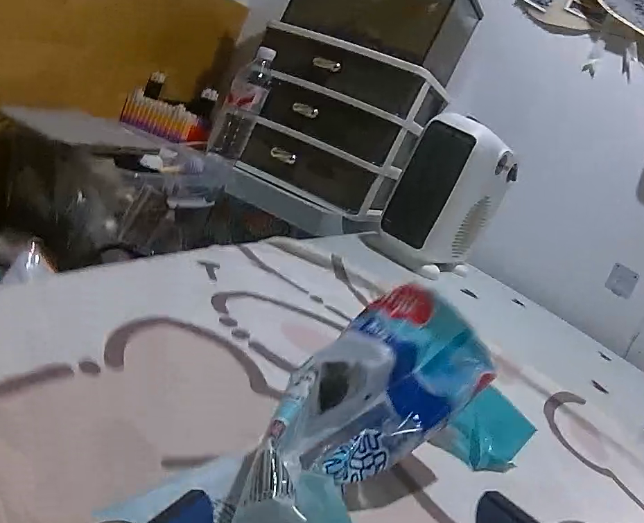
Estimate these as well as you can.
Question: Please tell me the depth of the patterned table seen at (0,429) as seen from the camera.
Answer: about 18.1 cm

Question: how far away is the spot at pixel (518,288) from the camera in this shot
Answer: about 99.0 cm

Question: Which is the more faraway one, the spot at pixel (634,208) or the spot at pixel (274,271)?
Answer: the spot at pixel (634,208)

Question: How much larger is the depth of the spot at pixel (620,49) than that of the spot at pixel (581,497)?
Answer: about 53.9 cm

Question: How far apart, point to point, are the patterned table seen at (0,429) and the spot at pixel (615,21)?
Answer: about 113.2 cm

